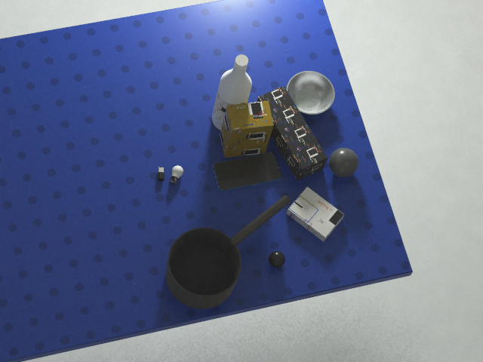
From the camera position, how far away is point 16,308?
342.4cm

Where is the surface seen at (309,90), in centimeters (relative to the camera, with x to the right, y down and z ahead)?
(17.2, -22.9, 374.4)

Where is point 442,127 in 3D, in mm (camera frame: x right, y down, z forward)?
(641, -170, 4749)

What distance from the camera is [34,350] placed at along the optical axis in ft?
11.119

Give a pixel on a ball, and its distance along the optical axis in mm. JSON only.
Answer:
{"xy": [276, 259], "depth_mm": 3510}

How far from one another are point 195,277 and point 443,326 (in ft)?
4.012

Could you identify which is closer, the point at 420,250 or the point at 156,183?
the point at 156,183

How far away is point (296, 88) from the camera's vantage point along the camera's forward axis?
3.734 m

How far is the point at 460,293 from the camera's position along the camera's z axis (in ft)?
14.844

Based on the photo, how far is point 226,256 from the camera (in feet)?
11.596

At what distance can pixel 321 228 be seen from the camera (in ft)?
11.708

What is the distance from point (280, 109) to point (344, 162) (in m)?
0.205

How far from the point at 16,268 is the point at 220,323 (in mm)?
1059

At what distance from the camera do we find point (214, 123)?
3668 millimetres

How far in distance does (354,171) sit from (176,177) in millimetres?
434

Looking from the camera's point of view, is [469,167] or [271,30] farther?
[469,167]

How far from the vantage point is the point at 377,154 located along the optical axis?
4.681 m

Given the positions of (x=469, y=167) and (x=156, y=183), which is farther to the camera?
(x=469, y=167)
